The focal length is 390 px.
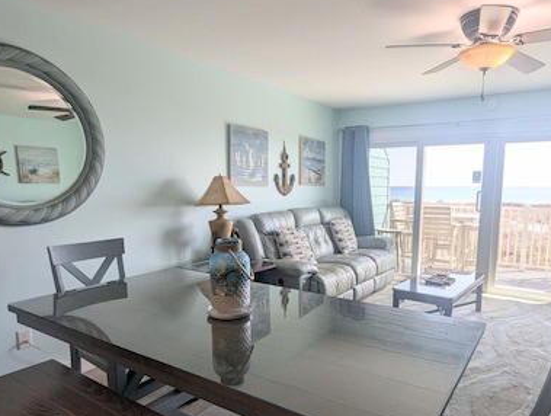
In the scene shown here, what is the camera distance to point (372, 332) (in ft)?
4.57

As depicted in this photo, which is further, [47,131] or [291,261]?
[291,261]

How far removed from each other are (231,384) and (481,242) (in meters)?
4.21

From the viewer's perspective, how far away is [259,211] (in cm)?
424

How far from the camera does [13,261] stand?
2.38 m

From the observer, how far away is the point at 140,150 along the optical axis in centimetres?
302

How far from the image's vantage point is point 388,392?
975 mm

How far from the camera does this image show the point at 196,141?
3474 mm

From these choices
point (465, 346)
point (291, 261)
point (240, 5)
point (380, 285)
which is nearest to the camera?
point (465, 346)

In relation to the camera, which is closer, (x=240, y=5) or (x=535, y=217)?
(x=240, y=5)

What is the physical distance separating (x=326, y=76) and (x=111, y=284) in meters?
2.67

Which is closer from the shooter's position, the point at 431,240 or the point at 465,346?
the point at 465,346

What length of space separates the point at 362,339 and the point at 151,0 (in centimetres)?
216

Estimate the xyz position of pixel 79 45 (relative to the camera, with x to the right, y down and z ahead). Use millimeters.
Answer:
(-1222, -1010, 2667)

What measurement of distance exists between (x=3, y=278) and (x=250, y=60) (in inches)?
91.6

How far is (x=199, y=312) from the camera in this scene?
168 centimetres

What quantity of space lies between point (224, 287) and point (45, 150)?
1669 mm

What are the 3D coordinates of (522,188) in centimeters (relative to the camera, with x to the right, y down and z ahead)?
(283, -21, 423)

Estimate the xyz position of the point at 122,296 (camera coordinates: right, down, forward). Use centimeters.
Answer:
(-73, 44, 194)

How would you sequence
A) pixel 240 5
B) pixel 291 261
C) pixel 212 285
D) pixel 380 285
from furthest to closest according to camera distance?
pixel 380 285
pixel 291 261
pixel 240 5
pixel 212 285

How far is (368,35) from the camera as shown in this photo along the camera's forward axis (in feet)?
8.82

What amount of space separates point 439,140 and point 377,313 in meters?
3.67

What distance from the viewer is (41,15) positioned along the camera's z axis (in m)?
2.50
